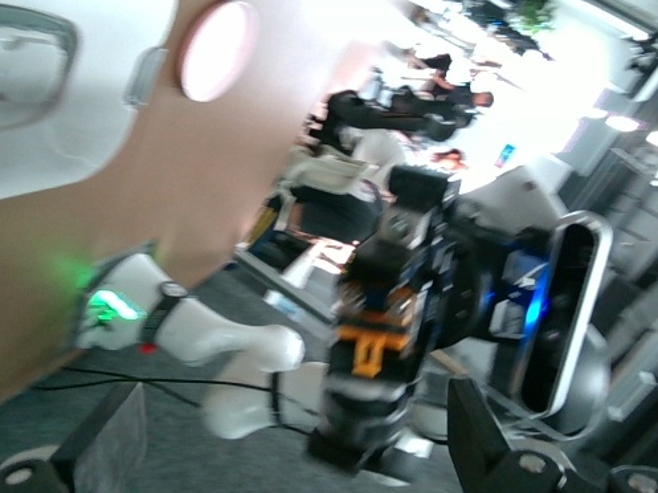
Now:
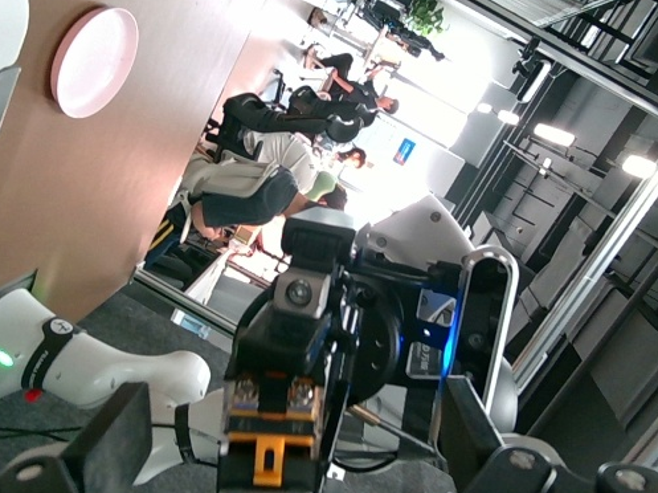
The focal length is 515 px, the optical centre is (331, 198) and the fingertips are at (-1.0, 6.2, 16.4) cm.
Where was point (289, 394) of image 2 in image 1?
[386, 303]
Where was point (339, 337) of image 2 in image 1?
[432, 274]
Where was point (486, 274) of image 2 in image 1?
[577, 240]
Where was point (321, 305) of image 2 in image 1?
[417, 238]
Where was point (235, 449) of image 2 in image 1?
[339, 345]
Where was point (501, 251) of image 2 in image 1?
[594, 217]
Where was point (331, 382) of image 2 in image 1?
[423, 316]
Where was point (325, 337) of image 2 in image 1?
[420, 265]
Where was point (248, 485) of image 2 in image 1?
[348, 373]
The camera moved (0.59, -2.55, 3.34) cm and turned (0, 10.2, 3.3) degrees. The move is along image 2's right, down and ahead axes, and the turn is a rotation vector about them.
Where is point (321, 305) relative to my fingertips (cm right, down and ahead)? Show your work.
In image 1: (417, 238)
Lens distortion: small
With the camera's turn undone = (417, 238) rotated by (0, -10.2, -3.3) degrees = (327, 235)
Parallax in y = 235 − 305 = -70 px
Pixels from centre = 235 − 198 = 37 px
Depth = (focal length × move down − pixels from centre × move ahead) ÷ parallax = (515 × (-2.55) − 37 × 3.34) ÷ (-70) = (-1313.25 − 123.58) ÷ (-70) = -1436.83 ÷ (-70) = 20.5 cm
Right of the camera = (x − centre x) × depth ÷ focal length = (321 − 331) × 20.5 ÷ 515 = -0.4 cm
Down from the camera = (y − centre y) × depth ÷ focal length = (305 − 198) × 20.5 ÷ 515 = 4.3 cm
From the fingertips = (right, down, depth) − fingertips = (-0.4, 4.3, 20.5) − (-1.0, 6.2, 16.4) = (0.6, -1.9, 4.1) cm
Is that point where the fingertips would close? no
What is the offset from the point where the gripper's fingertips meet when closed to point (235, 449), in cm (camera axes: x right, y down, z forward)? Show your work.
In image 1: (339, 345)
Lens distortion: small
With the camera's turn undone = (339, 345) rotated by (0, -10.2, -3.3) degrees = (255, 349)
Parallax in y = 349 − 449 = -100 px
Pixels from centre = 349 − 198 = 151 px
Depth = (focal length × move down − pixels from centre × move ahead) ÷ parallax = (515 × (-2.55) − 151 × 3.34) ÷ (-100) = (-1313.25 − 504.34) ÷ (-100) = -1817.59 ÷ (-100) = 18.2 cm
Right of the camera = (x − centre x) × depth ÷ focal length = (235 − 331) × 18.2 ÷ 515 = -3.4 cm
Down from the camera = (y − centre y) × depth ÷ focal length = (449 − 198) × 18.2 ÷ 515 = 8.9 cm
From the fingertips = (right, down, depth) − fingertips = (-3.4, 8.9, 18.2) − (-1.0, 6.2, 16.4) = (-2.4, 2.7, 1.8) cm
Is that point where the fingertips would close? no
